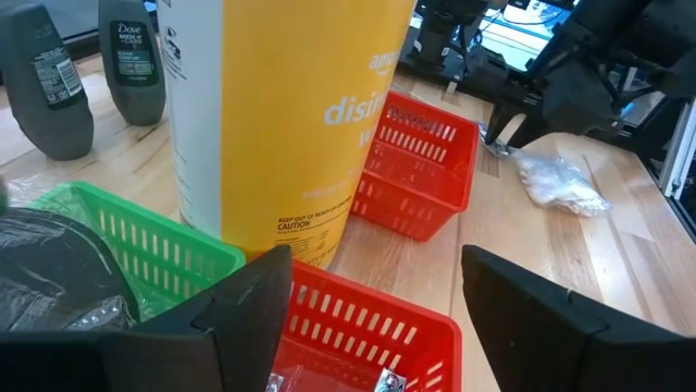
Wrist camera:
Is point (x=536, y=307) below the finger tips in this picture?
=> Yes.
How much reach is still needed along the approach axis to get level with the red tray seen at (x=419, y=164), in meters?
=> Approximately 0.285 m.
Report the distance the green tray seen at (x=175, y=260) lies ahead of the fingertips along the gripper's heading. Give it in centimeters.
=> 8.1 cm.
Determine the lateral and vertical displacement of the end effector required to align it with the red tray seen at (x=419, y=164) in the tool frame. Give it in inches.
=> The sideways and vertical offset from the gripper's axis to the red tray seen at (x=419, y=164) is 2.6 in to the right and 1.7 in down.
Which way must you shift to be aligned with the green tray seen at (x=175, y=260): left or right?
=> Left!
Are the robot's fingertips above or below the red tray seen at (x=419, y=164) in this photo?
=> In the photo, the robot's fingertips are below the red tray seen at (x=419, y=164).
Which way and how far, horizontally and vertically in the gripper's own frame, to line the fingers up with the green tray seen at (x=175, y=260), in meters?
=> Shift 0.111 m to the left and 0.047 m down.
